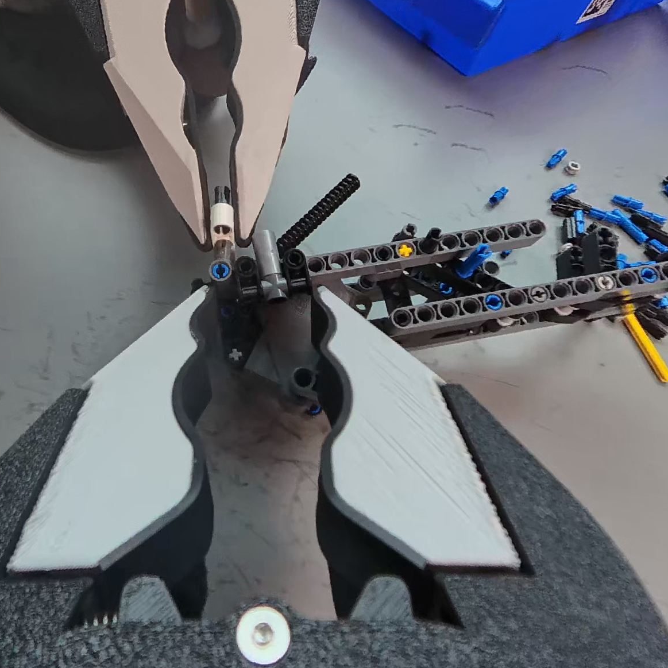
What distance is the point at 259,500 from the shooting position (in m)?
0.170

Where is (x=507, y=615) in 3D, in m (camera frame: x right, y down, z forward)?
(0.021, 0.035, 0.061)

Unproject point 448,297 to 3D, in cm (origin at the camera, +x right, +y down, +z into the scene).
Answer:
(3.9, -1.3, 17.4)

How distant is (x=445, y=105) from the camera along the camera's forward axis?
324 millimetres

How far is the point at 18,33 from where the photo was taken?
24.3 cm

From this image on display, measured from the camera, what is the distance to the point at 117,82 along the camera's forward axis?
0.457ft

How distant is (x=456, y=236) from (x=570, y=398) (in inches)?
4.22

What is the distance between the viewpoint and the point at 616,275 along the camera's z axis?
177mm

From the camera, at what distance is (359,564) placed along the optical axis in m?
0.073

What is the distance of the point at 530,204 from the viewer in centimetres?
29.0

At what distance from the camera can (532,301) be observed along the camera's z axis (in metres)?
0.167

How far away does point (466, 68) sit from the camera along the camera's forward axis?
1.110 feet

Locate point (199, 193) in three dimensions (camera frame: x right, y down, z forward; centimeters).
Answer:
(-4.5, -4.6, 14.5)
